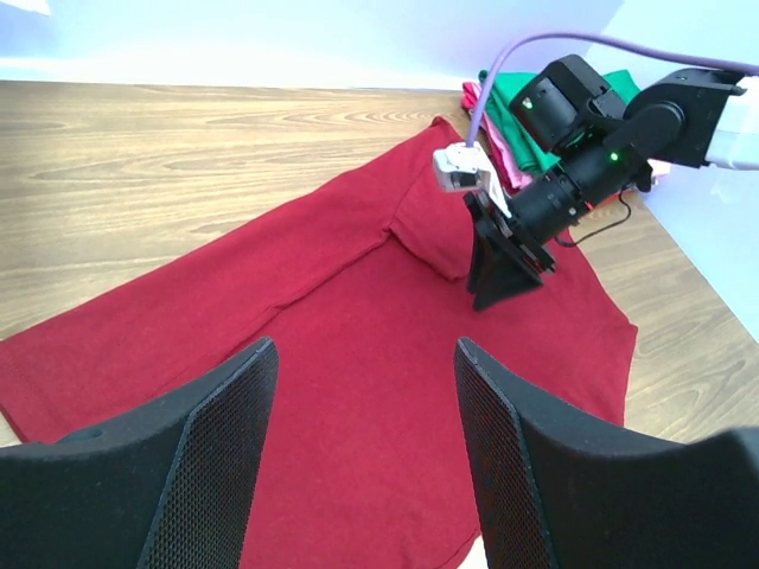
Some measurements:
Query: Give me the depth of the red cloth at pixel [349, 273]. Give it in centimetres. No need to be exact. Say it as you would aloud.
Result: Fifty-one centimetres
Query: Relative to the gripper, how far over to the left or right is the red cloth at pixel [349, 273]? Give it in centimetres. No need to be exact. Say it as you would aloud.
Result: Three centimetres to the left
